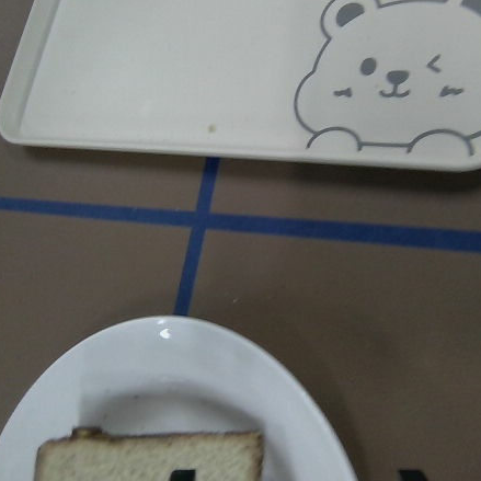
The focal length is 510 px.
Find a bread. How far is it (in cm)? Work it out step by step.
Pixel: (87, 456)
Edges: (37, 454), (262, 454)
Size in the image = 262 - 37 = 225 px
Actual size: about 11.2 cm
Depth = focal length * actual size / size in the image = 510 * 11.2 / 225 = 25.4 cm
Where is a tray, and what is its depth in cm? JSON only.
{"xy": [366, 59], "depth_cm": 29.0}
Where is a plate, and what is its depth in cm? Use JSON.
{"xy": [155, 374], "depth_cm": 26.9}
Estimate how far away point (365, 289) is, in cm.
25.7
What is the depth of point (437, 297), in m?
0.242
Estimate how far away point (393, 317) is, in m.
0.248
